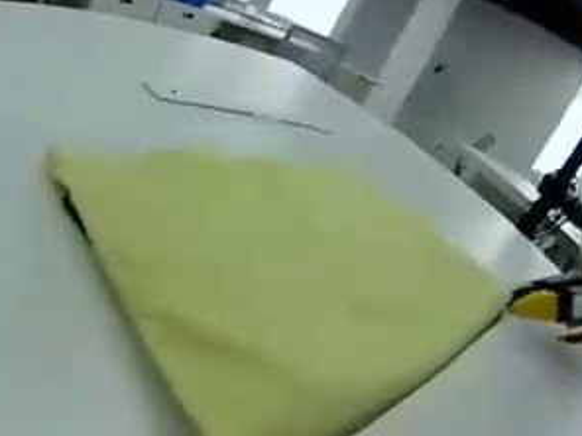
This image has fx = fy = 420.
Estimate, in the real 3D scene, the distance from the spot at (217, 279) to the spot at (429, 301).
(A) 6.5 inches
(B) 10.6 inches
A
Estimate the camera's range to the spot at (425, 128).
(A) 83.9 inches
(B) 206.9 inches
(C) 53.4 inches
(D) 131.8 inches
B
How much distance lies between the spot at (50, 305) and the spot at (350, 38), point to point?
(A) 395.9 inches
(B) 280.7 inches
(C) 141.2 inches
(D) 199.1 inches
D
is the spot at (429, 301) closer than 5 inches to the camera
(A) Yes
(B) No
B
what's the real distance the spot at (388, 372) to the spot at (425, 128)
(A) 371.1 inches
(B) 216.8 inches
B
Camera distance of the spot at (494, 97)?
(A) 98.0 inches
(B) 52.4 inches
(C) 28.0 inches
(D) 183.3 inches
D
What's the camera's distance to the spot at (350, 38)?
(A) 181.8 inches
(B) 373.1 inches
A
